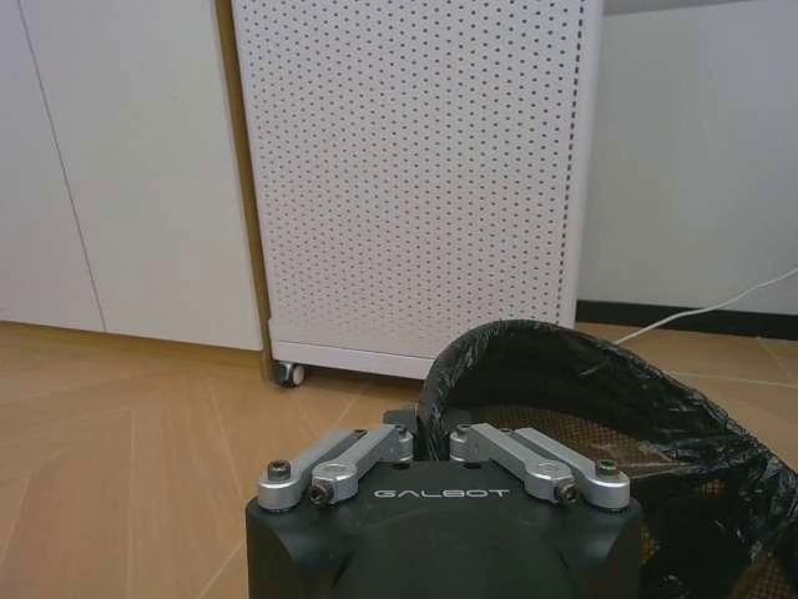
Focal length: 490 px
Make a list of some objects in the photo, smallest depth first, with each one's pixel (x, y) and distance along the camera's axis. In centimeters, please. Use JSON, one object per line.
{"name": "white pegboard rack", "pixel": [420, 166], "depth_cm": 74.4}
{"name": "white cabinet", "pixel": [135, 92], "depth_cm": 84.3}
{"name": "white cabinet", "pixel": [45, 278], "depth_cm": 106.7}

